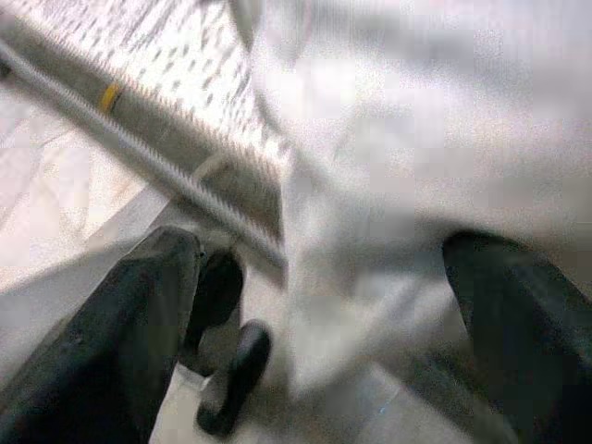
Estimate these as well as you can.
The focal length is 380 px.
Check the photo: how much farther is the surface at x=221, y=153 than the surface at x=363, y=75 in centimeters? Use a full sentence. The range offset of the surface at x=221, y=153 beyond the surface at x=363, y=75 is 17.3 cm.
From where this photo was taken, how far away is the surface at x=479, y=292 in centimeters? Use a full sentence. Along the camera's viewing axis, the surface at x=479, y=292 is 7.9 cm out.
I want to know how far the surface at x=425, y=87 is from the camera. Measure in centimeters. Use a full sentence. The camera sees the surface at x=425, y=87 at a depth of 7.5 cm.
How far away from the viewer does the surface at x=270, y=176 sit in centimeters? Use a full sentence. Along the camera's viewing axis, the surface at x=270, y=176 is 23.8 cm out.
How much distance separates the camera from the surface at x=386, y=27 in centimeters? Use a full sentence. The surface at x=386, y=27 sits 7.9 cm from the camera.
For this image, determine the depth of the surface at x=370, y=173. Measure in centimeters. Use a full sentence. The distance from the camera to the surface at x=370, y=173 is 8.7 cm.
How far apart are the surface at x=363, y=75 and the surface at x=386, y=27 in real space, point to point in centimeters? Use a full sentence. As the crow flies, the surface at x=363, y=75 to the surface at x=386, y=27 is 1.1 cm.
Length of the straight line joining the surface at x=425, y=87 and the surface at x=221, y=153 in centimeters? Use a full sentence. The surface at x=221, y=153 lies at a distance from the surface at x=425, y=87 of about 20.0 cm.
